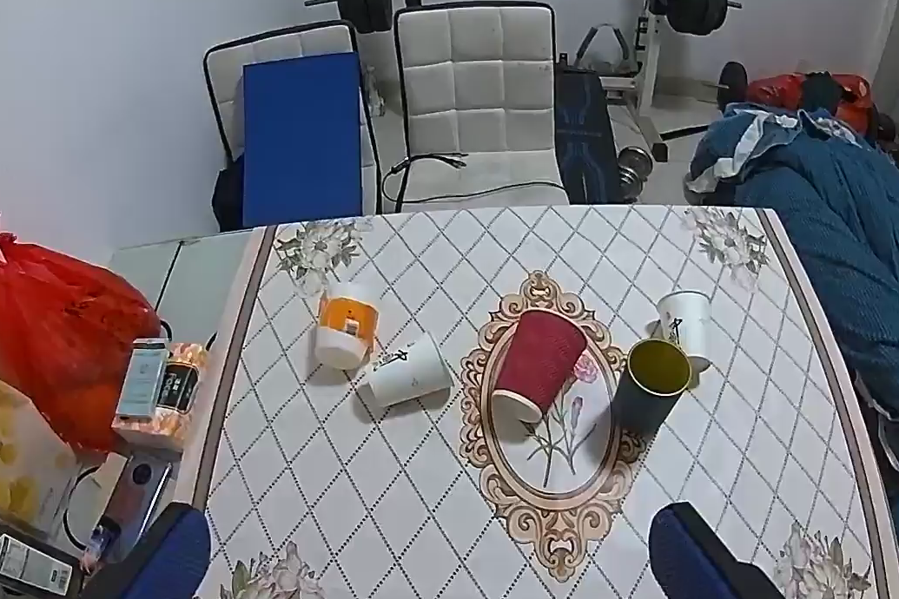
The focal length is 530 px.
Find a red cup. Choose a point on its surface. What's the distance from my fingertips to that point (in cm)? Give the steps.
Where the fingertips would meet: pixel (427, 488), depth ≈ 13.1 cm
Red cup: pixel (547, 345), depth ≈ 59.5 cm
Forward = object depth - fingertip depth = 59.5 - 13.1 = 46.4 cm
Right of the fingertips ≈ 13.5 cm
Down from the fingertips ≈ -4.0 cm
Distance = √(forward² + right² + down²) = √(46.4² + 13.5² + (-4.0)²) = 48.5 cm
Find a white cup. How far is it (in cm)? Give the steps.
Position in the image: (407, 372)
Edge pixels: (371, 390), (443, 358)
Apparent span = √((443 - 371)² + (390 - 358)²) = 79 px
Physical span ≈ 9.1 cm
Depth = focal length × physical span / apparent span = 530 × 9.1 / 79 = 61.1 cm
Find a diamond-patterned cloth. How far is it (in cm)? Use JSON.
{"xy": [364, 584], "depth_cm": 53.1}
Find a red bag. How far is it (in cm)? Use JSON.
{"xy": [56, 321], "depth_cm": 56.9}
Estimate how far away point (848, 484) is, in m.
0.516
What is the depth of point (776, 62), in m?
2.063
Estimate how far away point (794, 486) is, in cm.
53.0
